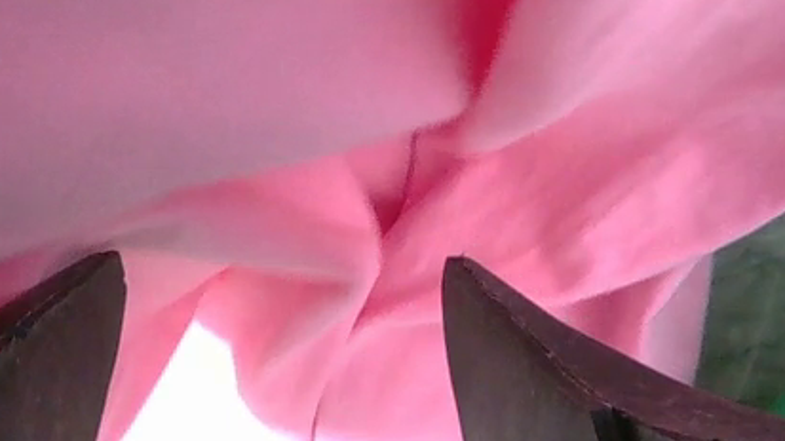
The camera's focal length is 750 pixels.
What distance along the pointing axis separates the jaws from the pink cloth at x=293, y=16? (Unit: cm)
Answer:
2.2 centimetres.
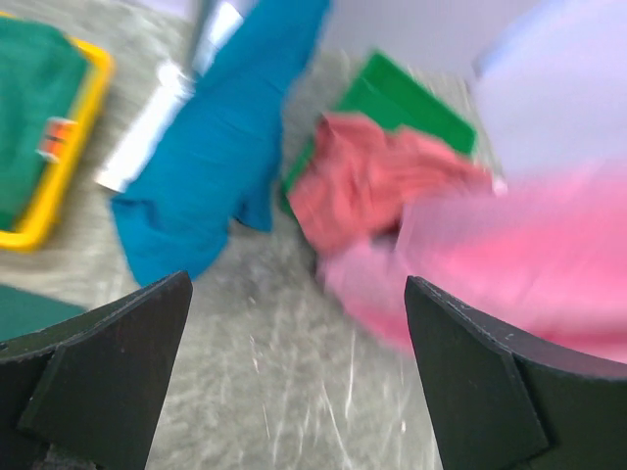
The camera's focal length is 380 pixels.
What distance along the pointing axis separates the jaws from the yellow tray at x=33, y=227? (Unit: cm)
Answer:
13.2 centimetres.
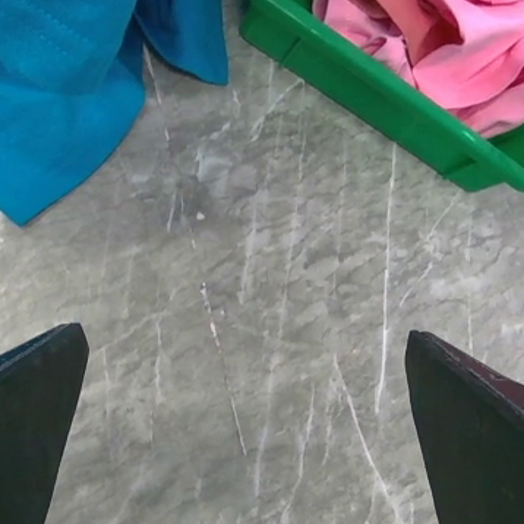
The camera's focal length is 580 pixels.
What distance along the pointing axis separates the jaws from the pink cloth at x=472, y=12? (Unit: cm)
Answer:
28.8 centimetres.
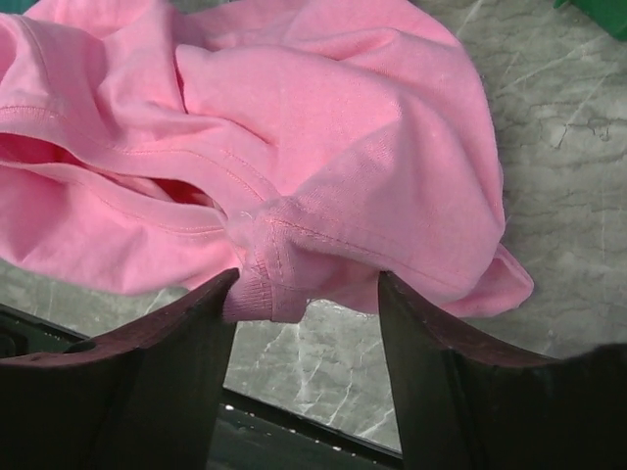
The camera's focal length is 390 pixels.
What distance along the pointing axis separates the jaws from the pink cloth at x=301, y=144? (Unit: cm)
Answer:
4.8 centimetres.
